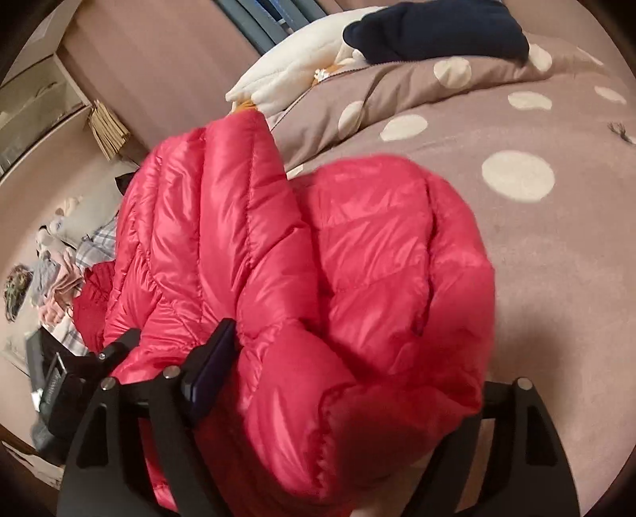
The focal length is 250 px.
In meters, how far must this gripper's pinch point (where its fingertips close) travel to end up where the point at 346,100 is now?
0.282

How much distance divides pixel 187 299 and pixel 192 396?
0.065m

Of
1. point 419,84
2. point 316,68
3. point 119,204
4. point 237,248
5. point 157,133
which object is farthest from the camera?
point 157,133

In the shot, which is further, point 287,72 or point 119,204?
point 119,204

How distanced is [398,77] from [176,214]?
302 mm

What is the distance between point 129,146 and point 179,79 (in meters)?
0.635

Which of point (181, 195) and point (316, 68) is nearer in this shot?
point (181, 195)

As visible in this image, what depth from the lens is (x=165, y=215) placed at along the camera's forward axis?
0.121 metres

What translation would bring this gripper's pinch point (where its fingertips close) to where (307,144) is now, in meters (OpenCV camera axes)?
(-0.015, -0.198, 0.179)

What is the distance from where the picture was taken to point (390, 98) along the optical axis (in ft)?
0.831

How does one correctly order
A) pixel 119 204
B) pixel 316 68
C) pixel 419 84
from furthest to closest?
pixel 119 204 → pixel 316 68 → pixel 419 84

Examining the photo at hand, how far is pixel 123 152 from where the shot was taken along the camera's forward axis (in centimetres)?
117.2

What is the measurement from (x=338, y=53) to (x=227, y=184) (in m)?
0.463

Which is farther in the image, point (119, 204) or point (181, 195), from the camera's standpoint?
point (119, 204)

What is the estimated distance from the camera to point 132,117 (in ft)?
3.231

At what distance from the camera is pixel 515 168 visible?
130 millimetres

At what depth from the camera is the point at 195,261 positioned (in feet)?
0.392

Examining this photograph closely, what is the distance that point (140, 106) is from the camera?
942 millimetres

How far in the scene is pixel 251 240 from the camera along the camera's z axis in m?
0.106

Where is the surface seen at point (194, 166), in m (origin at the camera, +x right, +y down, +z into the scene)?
(-0.073, -0.056, 0.123)

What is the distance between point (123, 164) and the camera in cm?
113.0

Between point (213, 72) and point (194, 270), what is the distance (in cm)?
127.9

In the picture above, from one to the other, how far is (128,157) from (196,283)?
1.817m

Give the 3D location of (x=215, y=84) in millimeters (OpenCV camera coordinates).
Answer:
(-514, -895, 905)

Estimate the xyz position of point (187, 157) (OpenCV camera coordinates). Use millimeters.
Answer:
(-79, -63, 123)

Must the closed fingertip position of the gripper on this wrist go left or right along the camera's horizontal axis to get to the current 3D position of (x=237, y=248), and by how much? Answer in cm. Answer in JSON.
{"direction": "left", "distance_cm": 3.7}
